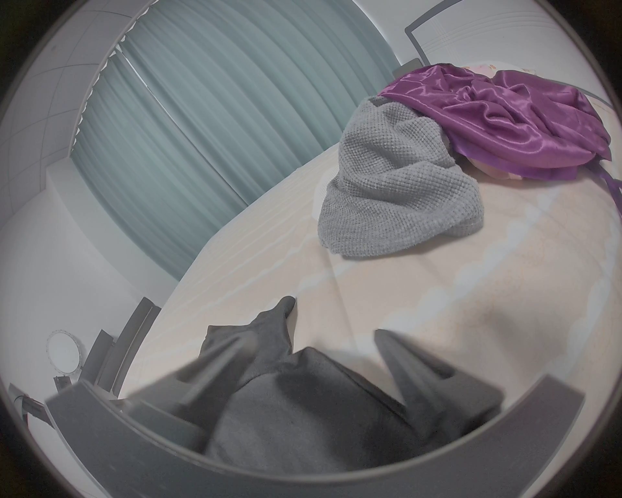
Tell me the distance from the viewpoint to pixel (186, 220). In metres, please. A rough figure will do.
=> 1.53 m.
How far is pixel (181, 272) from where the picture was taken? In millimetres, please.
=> 1998 mm.
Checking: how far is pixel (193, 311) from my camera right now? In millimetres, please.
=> 309 mm.
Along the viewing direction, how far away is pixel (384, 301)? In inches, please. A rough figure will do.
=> 4 in.
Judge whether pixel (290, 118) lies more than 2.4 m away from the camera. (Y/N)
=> N.
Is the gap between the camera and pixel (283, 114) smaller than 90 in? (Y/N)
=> Y.
